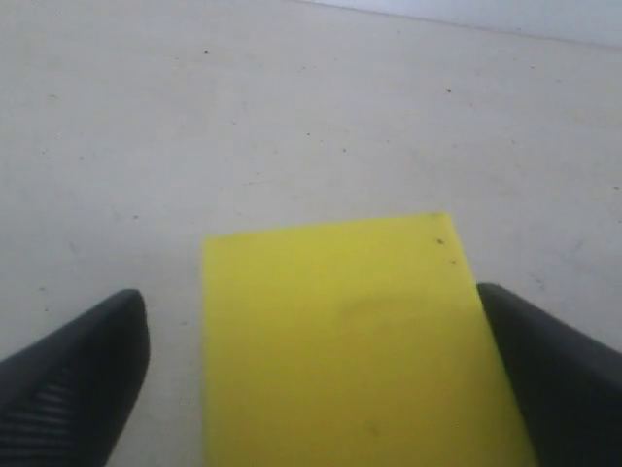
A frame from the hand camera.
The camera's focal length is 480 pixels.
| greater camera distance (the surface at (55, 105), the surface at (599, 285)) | surface at (55, 105) |
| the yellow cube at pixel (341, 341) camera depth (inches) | 3.9 |
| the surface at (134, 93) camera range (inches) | 8.6 |
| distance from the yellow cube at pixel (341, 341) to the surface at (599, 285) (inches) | 4.8 |
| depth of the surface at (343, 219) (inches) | 7.3 |
